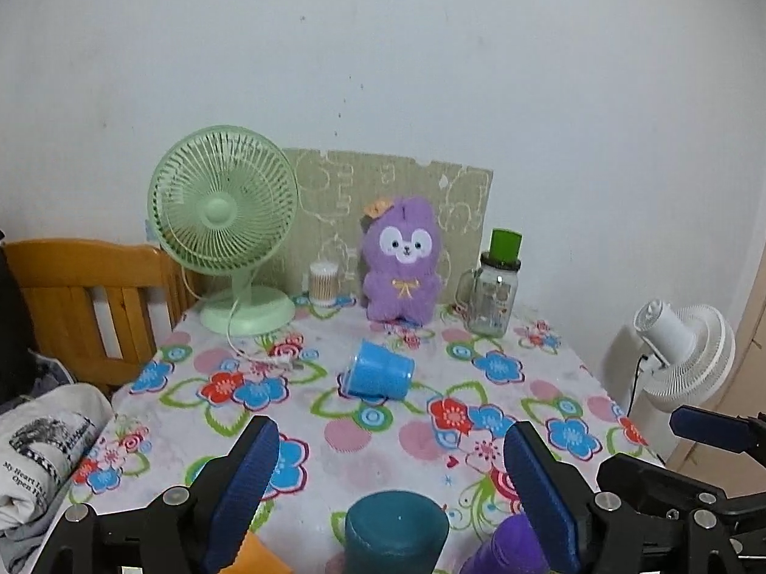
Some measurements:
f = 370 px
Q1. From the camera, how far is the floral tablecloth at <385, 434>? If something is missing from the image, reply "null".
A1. 414 mm

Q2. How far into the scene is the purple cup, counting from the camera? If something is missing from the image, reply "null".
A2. 203 mm

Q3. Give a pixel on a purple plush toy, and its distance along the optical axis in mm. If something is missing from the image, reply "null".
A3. <400, 270>, 628 mm

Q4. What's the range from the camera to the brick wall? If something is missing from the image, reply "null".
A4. null

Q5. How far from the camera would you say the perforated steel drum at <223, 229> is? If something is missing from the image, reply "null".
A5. null

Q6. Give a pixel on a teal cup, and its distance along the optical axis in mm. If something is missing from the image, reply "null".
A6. <394, 550>, 185 mm

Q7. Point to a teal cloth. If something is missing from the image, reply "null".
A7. null

